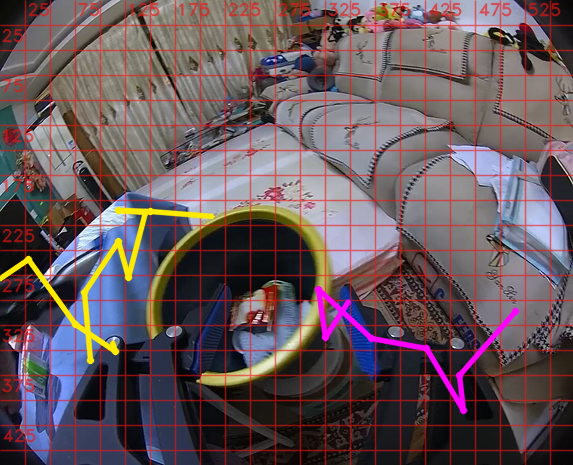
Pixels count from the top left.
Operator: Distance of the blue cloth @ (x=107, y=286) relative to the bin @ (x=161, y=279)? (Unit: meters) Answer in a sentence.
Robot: The actual distance between the bin @ (x=161, y=279) and the blue cloth @ (x=107, y=286) is close to 0.082 m.
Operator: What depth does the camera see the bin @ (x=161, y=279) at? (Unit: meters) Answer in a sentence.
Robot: In this image, the depth of the bin @ (x=161, y=279) is roughly 0.269 m.
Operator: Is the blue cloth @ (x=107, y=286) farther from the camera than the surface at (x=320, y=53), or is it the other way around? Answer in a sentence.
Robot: When the blue cloth @ (x=107, y=286) and the surface at (x=320, y=53) are compared by camera distance, the farther is the surface at (x=320, y=53).
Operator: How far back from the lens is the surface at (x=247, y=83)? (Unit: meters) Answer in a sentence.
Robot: The range from the camera to the surface at (x=247, y=83) is 2.168 m.
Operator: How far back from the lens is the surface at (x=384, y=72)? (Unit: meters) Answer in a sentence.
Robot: From the lens, the surface at (x=384, y=72) is about 1.068 m away.
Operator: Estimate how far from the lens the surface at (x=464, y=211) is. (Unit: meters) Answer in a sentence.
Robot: In this image, the depth of the surface at (x=464, y=211) is roughly 0.440 m.
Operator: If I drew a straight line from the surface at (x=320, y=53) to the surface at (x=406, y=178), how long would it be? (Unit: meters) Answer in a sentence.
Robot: The vector from the surface at (x=320, y=53) to the surface at (x=406, y=178) has a length of 1.818 m.
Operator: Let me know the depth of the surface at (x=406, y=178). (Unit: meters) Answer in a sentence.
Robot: The distance between the lens and the surface at (x=406, y=178) is 0.631 m.
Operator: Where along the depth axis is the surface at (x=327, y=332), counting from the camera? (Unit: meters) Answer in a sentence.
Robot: Measured from the camera, the surface at (x=327, y=332) is 0.398 m away.
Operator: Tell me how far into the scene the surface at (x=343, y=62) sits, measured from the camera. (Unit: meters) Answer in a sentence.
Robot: The surface at (x=343, y=62) appears at a camera distance of 1.388 m.
